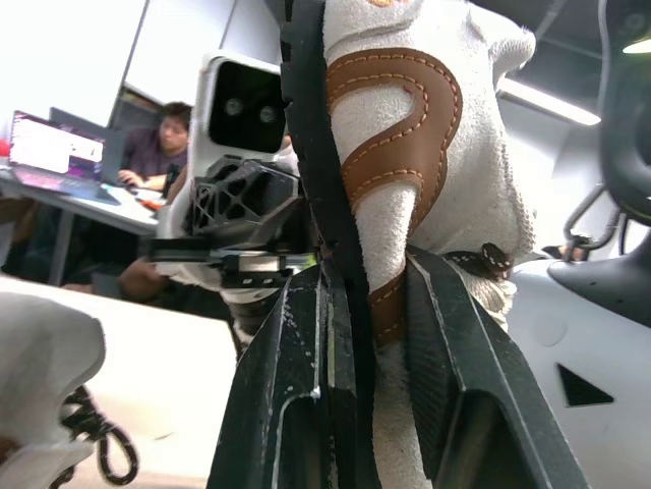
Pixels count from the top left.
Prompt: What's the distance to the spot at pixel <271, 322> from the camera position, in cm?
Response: 6.7 centimeters from the camera.

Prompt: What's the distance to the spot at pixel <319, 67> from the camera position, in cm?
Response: 9.2 centimeters from the camera.

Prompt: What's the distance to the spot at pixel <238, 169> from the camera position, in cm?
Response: 15.9 centimeters from the camera.

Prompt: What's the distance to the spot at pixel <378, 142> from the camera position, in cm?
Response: 8.6 centimeters from the camera.

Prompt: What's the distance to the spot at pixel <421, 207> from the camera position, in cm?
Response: 9.2 centimeters from the camera.

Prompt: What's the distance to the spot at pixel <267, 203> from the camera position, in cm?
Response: 15.4 centimeters from the camera.

